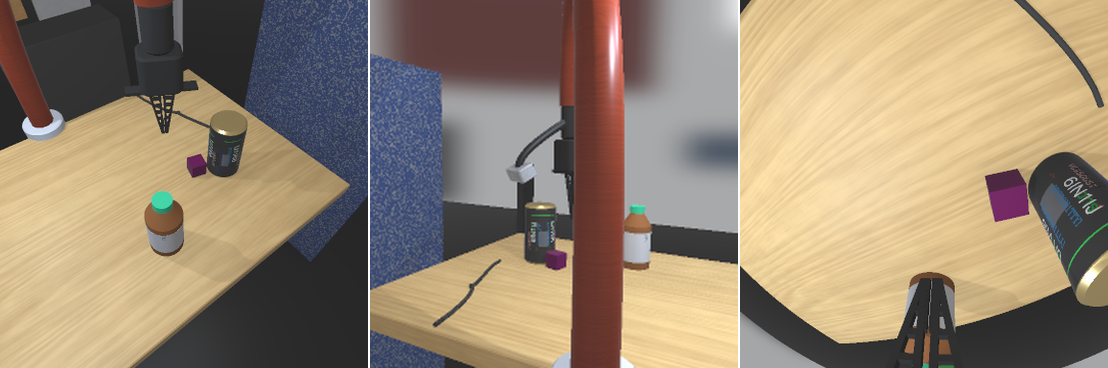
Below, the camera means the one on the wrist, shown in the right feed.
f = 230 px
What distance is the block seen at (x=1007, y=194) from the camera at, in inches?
6.9 in.
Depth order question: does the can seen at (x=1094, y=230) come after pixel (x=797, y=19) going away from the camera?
No.
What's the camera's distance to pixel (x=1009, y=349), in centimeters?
204.1 cm.
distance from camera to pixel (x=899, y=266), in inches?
10.6 in.
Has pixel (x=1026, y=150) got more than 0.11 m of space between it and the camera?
Yes.
